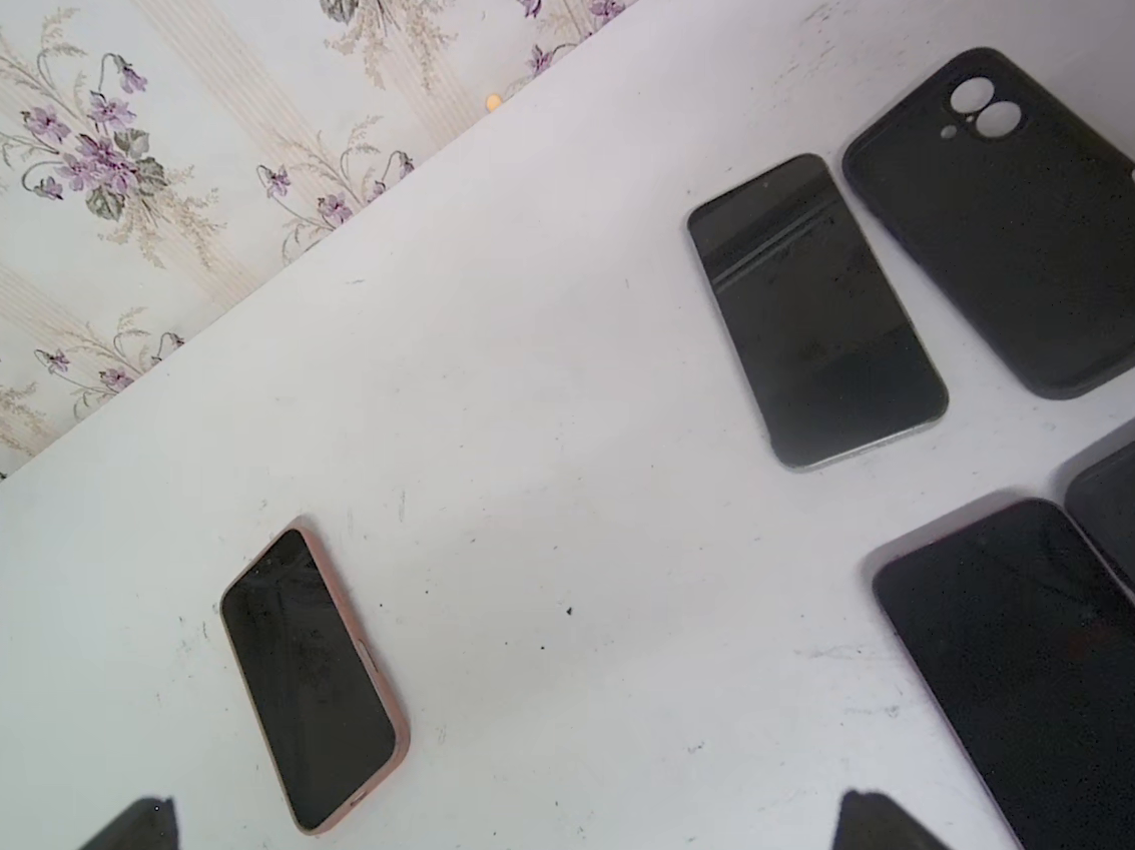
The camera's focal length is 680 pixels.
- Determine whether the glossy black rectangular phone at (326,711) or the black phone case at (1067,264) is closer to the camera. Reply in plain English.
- The black phone case is nearer.
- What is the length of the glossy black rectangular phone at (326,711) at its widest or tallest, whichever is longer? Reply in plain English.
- Estimated 0.146 metres.
